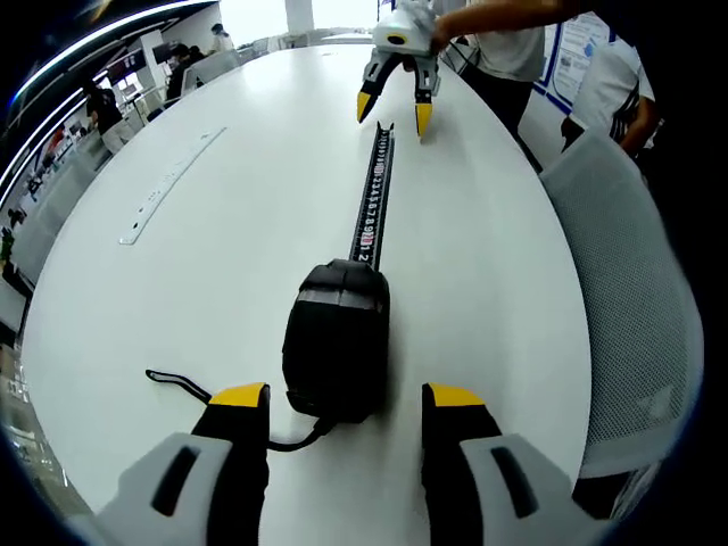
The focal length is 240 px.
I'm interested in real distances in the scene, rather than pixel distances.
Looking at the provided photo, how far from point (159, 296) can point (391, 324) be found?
22.8 cm

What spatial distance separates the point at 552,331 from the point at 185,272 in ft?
1.193

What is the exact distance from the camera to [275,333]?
0.172 m

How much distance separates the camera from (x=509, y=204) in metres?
0.246

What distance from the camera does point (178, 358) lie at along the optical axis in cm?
15.7

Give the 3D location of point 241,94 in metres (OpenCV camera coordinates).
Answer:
(-0.326, -0.515, 0.482)

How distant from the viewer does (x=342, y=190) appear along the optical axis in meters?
0.247

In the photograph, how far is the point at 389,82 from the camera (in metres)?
0.482

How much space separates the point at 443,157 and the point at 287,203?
215 mm

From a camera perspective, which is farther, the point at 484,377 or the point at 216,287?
the point at 216,287

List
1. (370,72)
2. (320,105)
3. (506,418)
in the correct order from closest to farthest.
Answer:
1. (506,418)
2. (370,72)
3. (320,105)

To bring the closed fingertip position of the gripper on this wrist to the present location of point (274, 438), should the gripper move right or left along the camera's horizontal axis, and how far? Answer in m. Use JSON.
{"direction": "left", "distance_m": 0.061}

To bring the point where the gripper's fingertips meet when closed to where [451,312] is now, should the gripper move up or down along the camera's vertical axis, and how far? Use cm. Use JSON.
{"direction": "up", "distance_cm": 2.9}

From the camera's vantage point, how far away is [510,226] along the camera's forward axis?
0.227 meters

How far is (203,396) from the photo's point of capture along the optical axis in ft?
0.458

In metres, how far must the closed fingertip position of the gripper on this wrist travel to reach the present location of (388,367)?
0.050

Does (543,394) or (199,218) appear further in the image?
(199,218)

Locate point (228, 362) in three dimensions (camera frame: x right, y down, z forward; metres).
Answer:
(-0.099, 0.067, 0.159)

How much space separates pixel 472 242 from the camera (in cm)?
21.5

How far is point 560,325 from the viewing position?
0.558 ft

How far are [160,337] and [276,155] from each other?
265mm

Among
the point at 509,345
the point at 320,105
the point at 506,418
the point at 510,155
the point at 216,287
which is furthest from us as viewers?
the point at 320,105

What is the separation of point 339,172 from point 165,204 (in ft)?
0.837

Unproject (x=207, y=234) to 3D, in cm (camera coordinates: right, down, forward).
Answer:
(-16.0, -4.4, 22.1)

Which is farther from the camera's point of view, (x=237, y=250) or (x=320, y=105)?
(x=320, y=105)

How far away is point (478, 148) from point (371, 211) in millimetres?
242

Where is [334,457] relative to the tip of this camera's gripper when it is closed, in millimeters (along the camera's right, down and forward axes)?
(-18, 65, 13)
